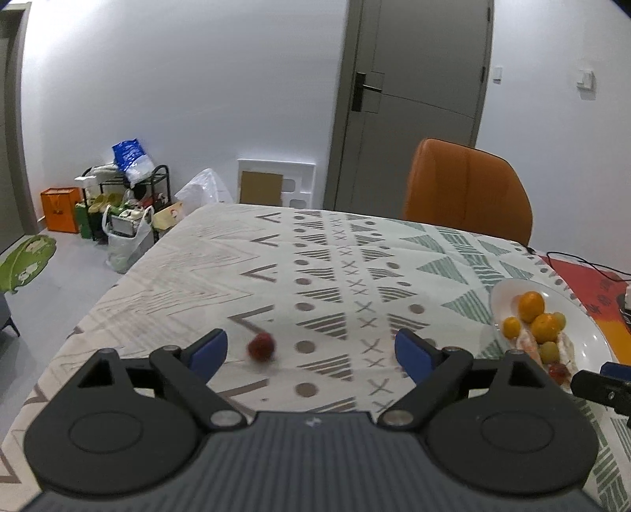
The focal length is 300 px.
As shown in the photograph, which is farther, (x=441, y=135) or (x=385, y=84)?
(x=441, y=135)

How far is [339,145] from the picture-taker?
1.566 meters

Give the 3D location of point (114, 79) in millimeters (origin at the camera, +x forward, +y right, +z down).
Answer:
(1282, -1275, -1181)

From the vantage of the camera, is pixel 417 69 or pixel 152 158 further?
pixel 152 158

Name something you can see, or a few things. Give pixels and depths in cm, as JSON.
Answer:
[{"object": "patterned tablecloth", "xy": [275, 268], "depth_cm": 35.5}, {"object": "grey door", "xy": [414, 98], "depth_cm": 140.2}]

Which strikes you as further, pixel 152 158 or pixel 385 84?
pixel 152 158

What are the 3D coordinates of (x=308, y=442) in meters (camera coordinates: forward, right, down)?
(0.052, -0.001, 0.037)

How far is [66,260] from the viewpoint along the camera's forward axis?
1446mm

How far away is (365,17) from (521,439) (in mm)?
1794

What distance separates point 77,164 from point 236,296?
2213 mm

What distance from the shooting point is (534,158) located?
0.998 m

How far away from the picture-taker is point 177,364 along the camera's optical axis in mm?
81

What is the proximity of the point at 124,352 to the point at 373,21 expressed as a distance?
177.5cm

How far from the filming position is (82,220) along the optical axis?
1590mm

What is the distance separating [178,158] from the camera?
5.246 feet

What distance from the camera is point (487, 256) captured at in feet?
1.475

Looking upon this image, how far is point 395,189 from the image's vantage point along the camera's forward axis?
169.2cm

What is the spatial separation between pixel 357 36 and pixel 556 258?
145.0 cm
